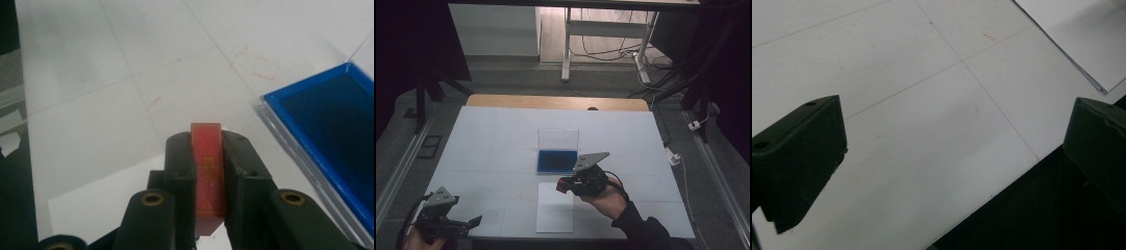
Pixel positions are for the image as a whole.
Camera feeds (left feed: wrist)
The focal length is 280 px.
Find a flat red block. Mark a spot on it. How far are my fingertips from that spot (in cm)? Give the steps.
Where the fingertips would meet: pixel (202, 155), depth ≈ 11.2 cm
Flat red block: pixel (207, 172), depth ≈ 9.3 cm
Forward = object depth - fingertip depth = 9.3 - 11.2 = -1.9 cm
Right of the fingertips ≈ 0.0 cm
Down from the fingertips ≈ 0.5 cm
Straight-line distance = sqrt(forward^2 + right^2 + down^2) = sqrt((-1.9)^2 + 0.0^2 + 0.5^2) = 2.0 cm
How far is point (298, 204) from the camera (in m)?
0.068
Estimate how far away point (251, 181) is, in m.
0.075
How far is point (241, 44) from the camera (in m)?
0.282
